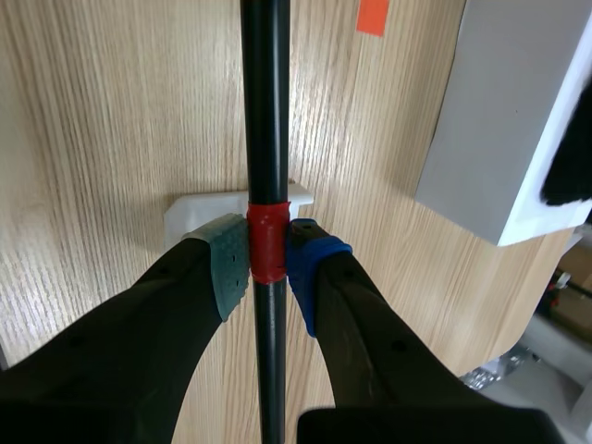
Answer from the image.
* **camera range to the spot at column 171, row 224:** 7 inches
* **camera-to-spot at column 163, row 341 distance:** 3 inches
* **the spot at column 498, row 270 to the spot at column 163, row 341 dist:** 17 inches
